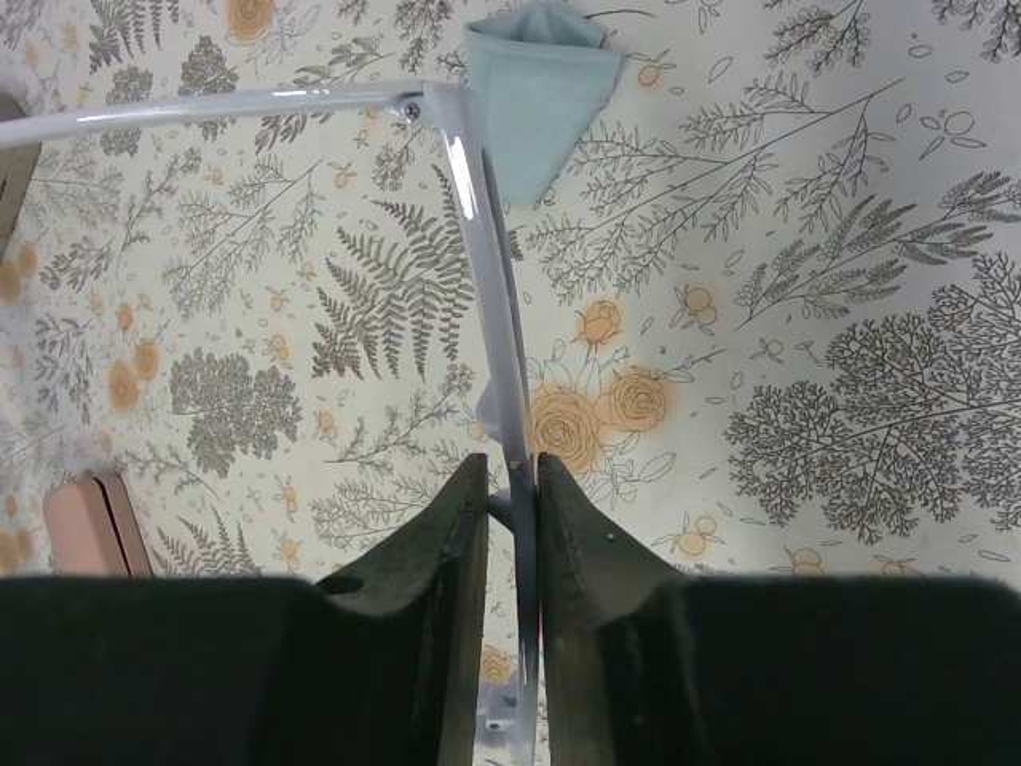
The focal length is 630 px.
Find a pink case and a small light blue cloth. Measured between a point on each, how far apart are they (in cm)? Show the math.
Pink case: at (90, 517), depth ≈ 46.0 cm
Small light blue cloth: at (540, 72), depth ≈ 26.1 cm
Offset across the image ≈ 39.9 cm
Depth offset = 46.0 - 26.1 = 19.9 cm
Straight-line distance = sqrt(offset across the image^2 + depth offset^2) = sqrt(39.9^2 + 19.9^2) = 44.6 cm
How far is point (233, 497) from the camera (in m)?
0.424
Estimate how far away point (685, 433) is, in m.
0.273
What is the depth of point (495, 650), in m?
0.334
